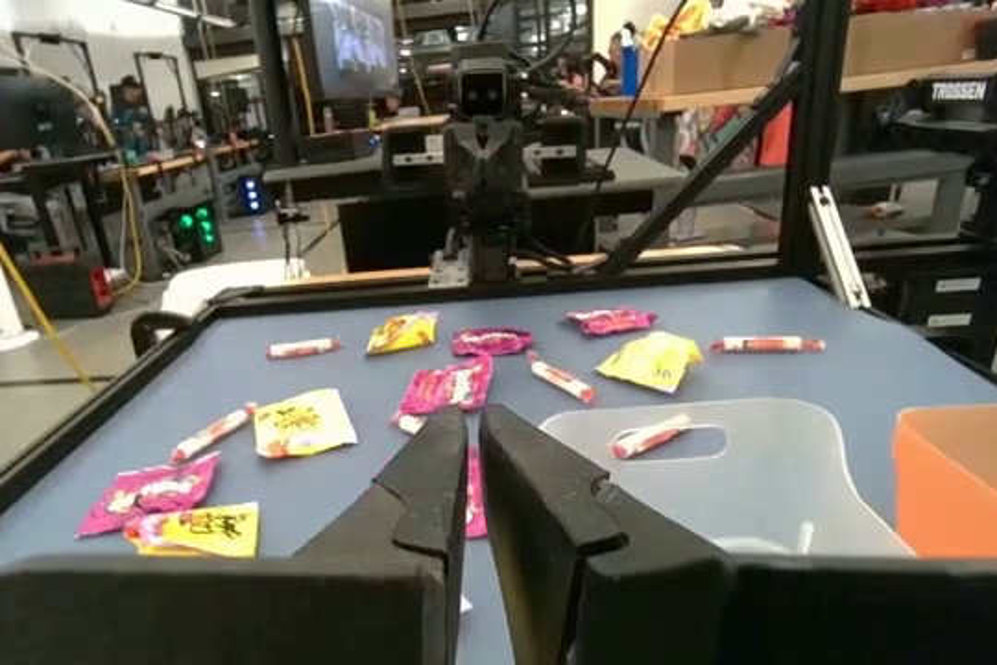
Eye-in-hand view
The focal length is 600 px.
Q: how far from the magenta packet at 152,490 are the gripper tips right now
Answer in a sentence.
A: The magenta packet at 152,490 is located 0.368 metres from the end effector's fingertips.
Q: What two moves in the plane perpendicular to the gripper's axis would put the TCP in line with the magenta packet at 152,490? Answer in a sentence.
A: The sideways and vertical offset from the gripper's axis to the magenta packet at 152,490 is 0.194 metres to the left and 0.184 metres down.
